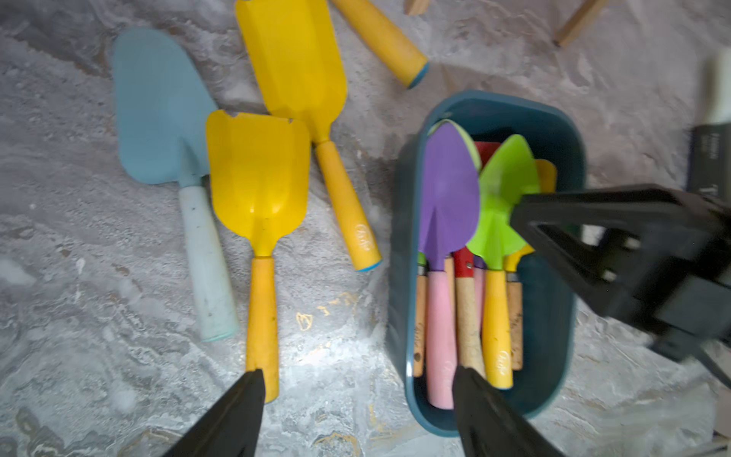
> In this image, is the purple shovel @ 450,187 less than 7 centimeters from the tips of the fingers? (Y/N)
N
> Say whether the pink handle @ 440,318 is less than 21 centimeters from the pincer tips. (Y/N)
Y
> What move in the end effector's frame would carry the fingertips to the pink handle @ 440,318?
right 6.6 centimeters, down 6.4 centimeters and forward 9.5 centimeters
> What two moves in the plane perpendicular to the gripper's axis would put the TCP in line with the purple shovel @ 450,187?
right 7.6 centimeters and up 2.4 centimeters
